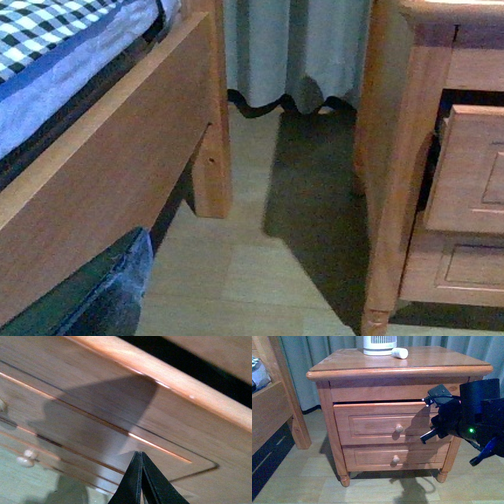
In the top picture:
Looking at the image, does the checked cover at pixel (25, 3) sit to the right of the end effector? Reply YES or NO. NO.
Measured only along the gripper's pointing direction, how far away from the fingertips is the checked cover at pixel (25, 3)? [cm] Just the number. 26.0
